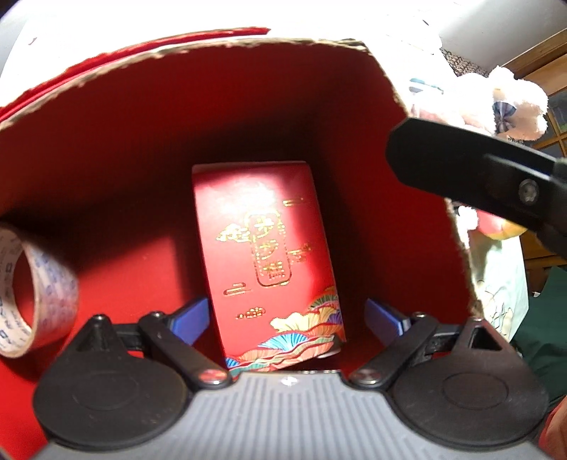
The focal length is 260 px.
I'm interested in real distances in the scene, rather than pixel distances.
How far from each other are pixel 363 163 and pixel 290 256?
0.214 ft

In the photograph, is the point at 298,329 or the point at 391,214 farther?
the point at 298,329

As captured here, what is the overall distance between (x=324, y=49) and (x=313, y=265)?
116mm

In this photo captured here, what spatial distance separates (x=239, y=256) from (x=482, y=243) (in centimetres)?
35.7

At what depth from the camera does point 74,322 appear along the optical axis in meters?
0.139

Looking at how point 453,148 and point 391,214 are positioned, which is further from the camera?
point 391,214

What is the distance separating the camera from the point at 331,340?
0.152m

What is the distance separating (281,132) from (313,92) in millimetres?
42

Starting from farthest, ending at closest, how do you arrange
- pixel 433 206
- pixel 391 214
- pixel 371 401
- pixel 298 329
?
pixel 298 329, pixel 391 214, pixel 433 206, pixel 371 401

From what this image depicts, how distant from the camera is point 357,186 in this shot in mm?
141

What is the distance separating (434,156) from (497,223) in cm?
25.2

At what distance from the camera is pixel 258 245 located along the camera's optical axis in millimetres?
143

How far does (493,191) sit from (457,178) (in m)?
0.014

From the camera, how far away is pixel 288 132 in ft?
0.554

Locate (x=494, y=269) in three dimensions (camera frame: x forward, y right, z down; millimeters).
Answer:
(326, 322, 53)

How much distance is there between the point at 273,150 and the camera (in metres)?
0.186

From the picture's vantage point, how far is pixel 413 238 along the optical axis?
0.383ft

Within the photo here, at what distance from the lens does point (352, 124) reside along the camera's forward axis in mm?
127

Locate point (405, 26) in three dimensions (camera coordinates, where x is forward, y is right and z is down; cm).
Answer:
(30.1, 18.7, -34.5)

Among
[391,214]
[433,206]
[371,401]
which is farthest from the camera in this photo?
[391,214]

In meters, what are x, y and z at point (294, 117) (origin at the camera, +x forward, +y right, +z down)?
(0.151, 0.001, -0.073)

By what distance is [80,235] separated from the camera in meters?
0.152

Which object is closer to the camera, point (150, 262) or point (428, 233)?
point (428, 233)
